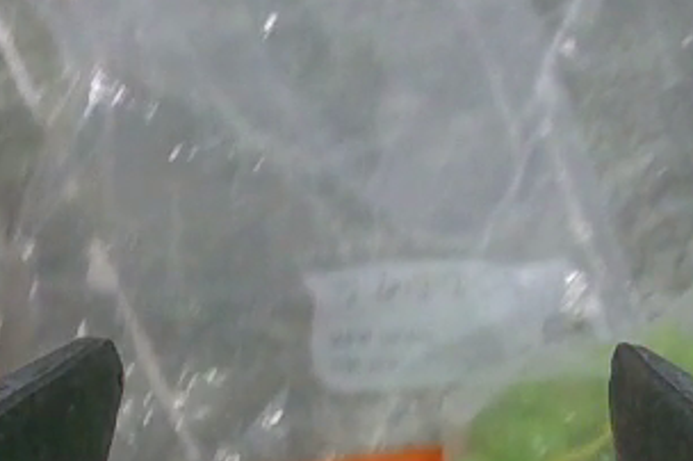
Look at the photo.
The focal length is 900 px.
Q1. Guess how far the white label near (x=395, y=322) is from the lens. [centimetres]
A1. About 36.9 centimetres.

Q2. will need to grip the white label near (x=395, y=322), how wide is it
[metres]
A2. About 0.054 metres.

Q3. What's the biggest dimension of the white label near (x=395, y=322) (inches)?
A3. About 4.6 inches.

